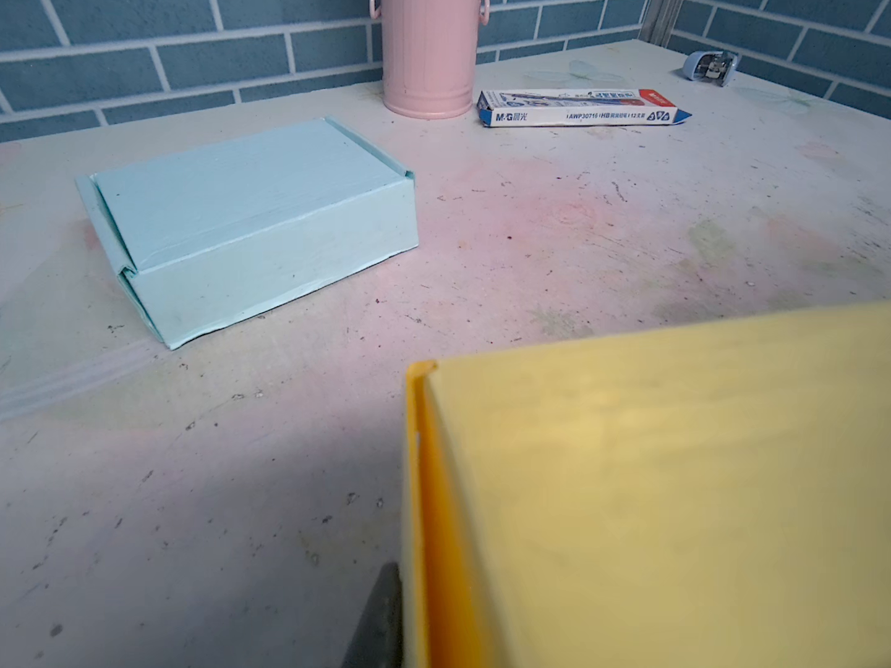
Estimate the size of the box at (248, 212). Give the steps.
Actual size: about 15.5 cm
Edges: (113, 269), (387, 155)
Size in pixels = sqrt((387 - 113)^2 + (269 - 155)^2) = 297 px
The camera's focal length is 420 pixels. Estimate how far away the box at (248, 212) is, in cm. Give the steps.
Depth = focal length * actual size / size in pixels = 420 * 15.5 / 297 = 21.9 cm
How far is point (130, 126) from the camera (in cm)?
37.6
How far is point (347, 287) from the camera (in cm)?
23.9
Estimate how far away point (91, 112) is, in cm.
39.3
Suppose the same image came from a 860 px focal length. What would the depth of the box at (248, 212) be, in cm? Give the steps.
Depth = focal length * actual size / size in pixels = 860 * 15.5 / 297 = 44.9 cm
